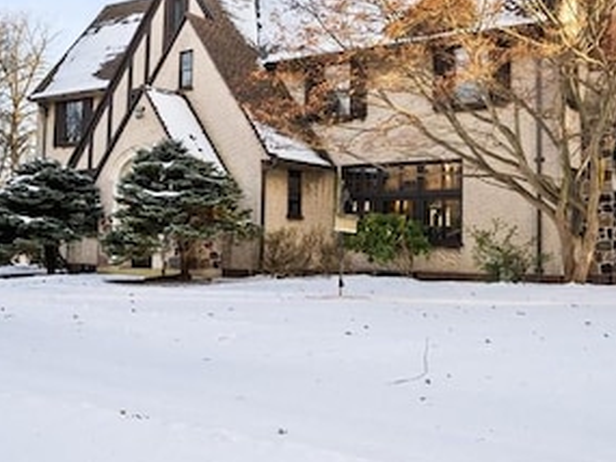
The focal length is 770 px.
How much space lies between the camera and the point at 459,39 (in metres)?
14.4

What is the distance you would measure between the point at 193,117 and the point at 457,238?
7.51 m

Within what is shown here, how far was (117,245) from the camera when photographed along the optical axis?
17.6 m

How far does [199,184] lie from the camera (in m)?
17.9

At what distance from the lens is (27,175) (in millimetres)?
20275

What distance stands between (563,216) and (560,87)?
2.55 m

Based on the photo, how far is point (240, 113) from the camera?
1959cm

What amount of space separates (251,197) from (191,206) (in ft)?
6.17

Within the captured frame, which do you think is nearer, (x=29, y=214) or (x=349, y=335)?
(x=349, y=335)

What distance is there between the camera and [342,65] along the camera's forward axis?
16.9 metres

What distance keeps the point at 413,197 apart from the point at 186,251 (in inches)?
229

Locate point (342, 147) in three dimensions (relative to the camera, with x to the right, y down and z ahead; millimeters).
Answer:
(918, -2167, 19986)

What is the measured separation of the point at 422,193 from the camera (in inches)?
770

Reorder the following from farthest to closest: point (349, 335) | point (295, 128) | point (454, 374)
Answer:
point (295, 128)
point (349, 335)
point (454, 374)

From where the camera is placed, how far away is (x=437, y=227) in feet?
63.2

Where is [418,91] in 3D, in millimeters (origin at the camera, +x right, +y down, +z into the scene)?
(2289, -2884, 15729)

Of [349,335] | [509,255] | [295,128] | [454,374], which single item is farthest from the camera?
[295,128]

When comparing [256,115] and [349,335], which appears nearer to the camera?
[349,335]

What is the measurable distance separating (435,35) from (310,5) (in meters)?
3.00

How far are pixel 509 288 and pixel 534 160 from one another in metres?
4.94

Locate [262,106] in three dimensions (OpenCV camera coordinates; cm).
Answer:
(-111, -312, 1937)

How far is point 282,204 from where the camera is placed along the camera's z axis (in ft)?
64.1
